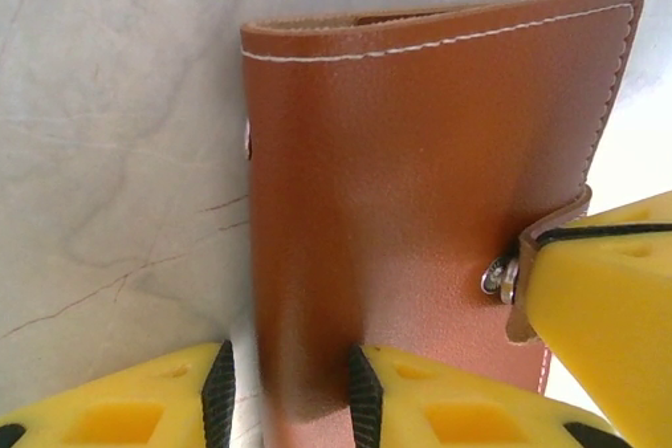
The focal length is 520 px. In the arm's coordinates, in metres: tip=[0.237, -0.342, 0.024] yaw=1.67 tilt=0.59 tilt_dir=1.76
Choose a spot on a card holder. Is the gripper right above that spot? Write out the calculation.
Card holder: at (428, 159)
Spot straight below the gripper: (292, 370)
Gap right in the image ≈ 0.020 m
Gap up in the image ≈ 0.039 m
Image right, in the arm's axes = (cos(yaw), sin(yaw)) = (cos(1.67), sin(1.67)) = (-0.099, 0.995)
Image up, in the arm's axes = (-sin(yaw), cos(yaw)) = (-0.995, -0.099)
Move = gap right × image right + gap up × image up = 0.020 × (-0.099, 0.995) + 0.039 × (-0.995, -0.099) = (-0.041, 0.016) m
Goal = tip + move = (0.237, -0.342) + (-0.041, 0.016) = (0.196, -0.326) m
Length of the move = √((-0.041)² + 0.016²) = 0.044 m
Lined up (within 0.02 m)? 0.044 ≥ 0.02, so no
